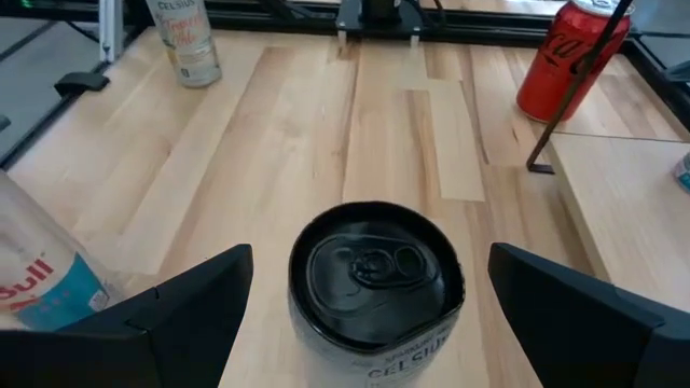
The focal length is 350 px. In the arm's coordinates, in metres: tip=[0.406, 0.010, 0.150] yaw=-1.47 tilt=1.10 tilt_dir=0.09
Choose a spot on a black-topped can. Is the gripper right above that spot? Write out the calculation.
Black-topped can: pixel (375, 282)
Spot straight below the gripper: (376, 262)
Gap right in the image ≈ -0.001 m
Gap up in the image ≈ -0.008 m
Image right, in the arm's axes = (cos(yaw), sin(yaw)) = (cos(-1.47), sin(-1.47)) = (0.101, -0.995)
Image up, in the arm's axes = (-sin(yaw), cos(yaw)) = (0.995, 0.101)
Move = gap right · image right + gap up · image up = -0.001 · (0.101, -0.995) + (-0.008) · (0.995, 0.101) = (-0.008, 0.000) m
Goal = tip + move = (0.406, 0.010) + (-0.008, 0.000) = (0.398, 0.010) m
Length of the move = √((-0.008)² + 0.000²) = 0.008 m
Lined up (within 0.02 m)? 0.008 < 0.02, so yes
